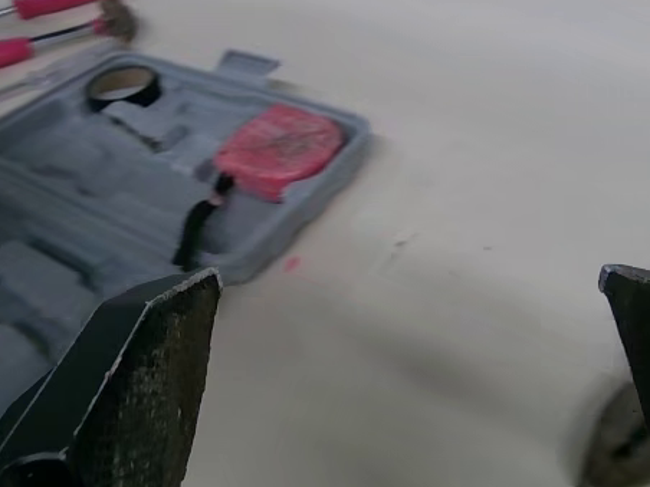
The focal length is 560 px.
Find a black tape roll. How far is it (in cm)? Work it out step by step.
Pixel: (134, 85)
Endpoints: (85, 91), (160, 82)
Size in pixels = √((160 - 85)² + (91 - 82)²) = 76 px
True size ≈ 4.7 cm
Depth = focal length · true size / size in pixels = 560 · 4.7 / 76 = 34.6 cm
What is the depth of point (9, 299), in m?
0.232
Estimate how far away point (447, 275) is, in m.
0.237
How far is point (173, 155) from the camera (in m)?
0.305
